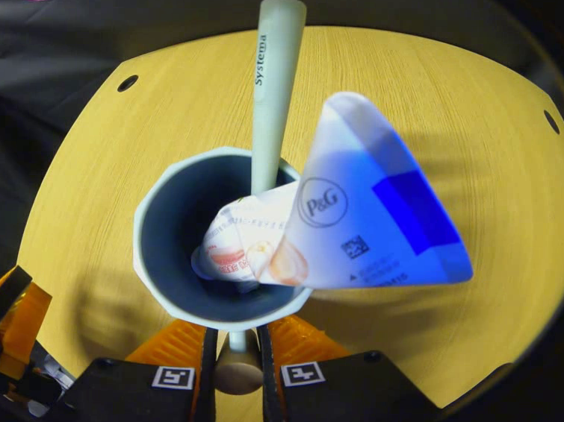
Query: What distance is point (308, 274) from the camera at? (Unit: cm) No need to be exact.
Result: 7 cm
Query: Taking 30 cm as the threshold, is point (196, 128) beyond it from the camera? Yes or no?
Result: no
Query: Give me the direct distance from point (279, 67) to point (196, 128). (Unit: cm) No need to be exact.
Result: 22 cm
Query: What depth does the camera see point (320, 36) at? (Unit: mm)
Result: 284 mm
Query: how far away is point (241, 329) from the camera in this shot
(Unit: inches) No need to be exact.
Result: 3 in
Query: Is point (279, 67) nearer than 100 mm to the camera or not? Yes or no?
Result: yes
